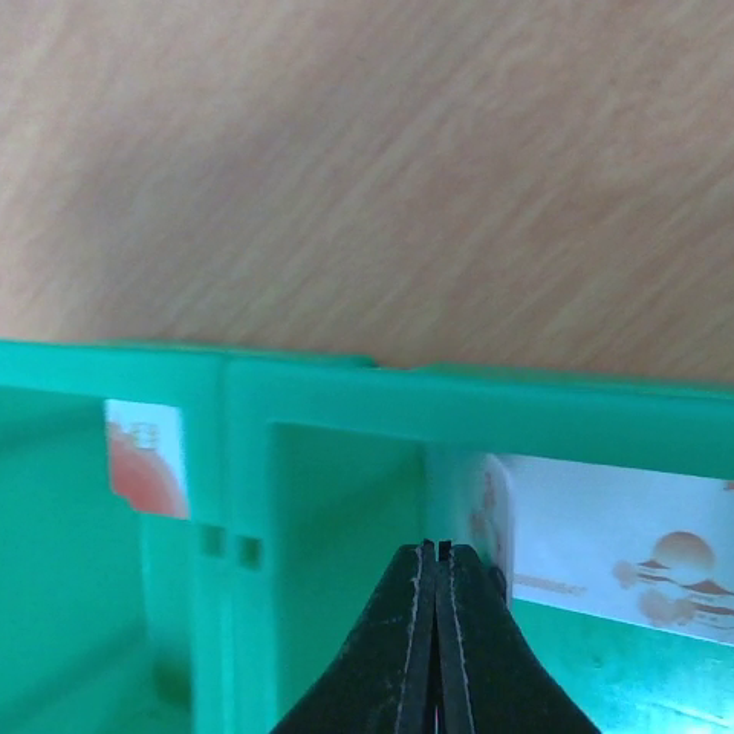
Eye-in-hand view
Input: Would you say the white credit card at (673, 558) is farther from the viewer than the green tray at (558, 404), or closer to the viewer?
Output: farther
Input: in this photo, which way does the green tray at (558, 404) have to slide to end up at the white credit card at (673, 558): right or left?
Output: right
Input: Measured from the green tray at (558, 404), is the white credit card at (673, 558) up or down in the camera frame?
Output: down
